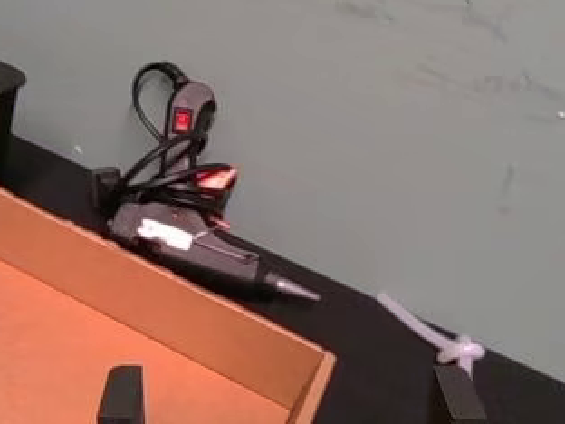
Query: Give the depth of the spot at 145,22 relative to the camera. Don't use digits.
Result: Forty-two centimetres.
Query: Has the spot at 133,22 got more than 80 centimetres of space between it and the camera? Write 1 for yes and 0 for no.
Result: 0
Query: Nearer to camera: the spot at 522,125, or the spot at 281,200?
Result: The spot at 522,125.
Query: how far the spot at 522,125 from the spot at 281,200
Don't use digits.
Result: Fifteen centimetres.
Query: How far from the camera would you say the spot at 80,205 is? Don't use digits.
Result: Forty-four centimetres.
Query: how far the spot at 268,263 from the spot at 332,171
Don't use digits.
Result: Seven centimetres.
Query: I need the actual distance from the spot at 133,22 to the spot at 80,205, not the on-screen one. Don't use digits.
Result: Twelve centimetres.
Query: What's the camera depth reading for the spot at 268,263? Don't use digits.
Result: Forty-four centimetres.
